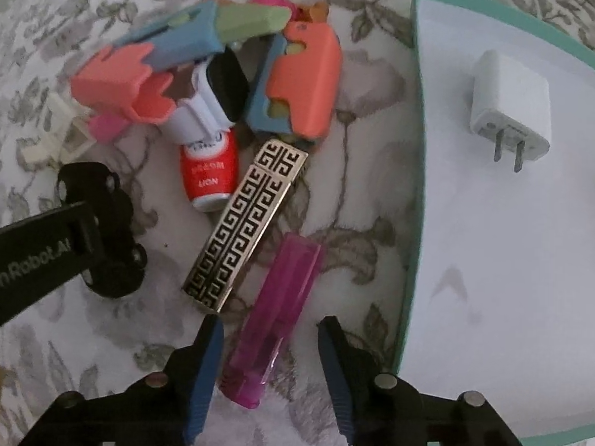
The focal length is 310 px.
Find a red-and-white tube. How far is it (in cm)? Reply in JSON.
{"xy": [209, 173], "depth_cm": 12.9}
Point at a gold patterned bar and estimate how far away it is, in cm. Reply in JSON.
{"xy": [244, 231], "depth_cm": 12.7}
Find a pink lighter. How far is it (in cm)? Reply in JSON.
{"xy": [276, 322], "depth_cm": 12.6}
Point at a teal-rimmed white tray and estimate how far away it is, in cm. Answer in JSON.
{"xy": [509, 249], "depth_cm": 11.1}
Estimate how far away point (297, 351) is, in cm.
13.1
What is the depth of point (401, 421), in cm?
6.1
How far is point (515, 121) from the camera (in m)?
0.09
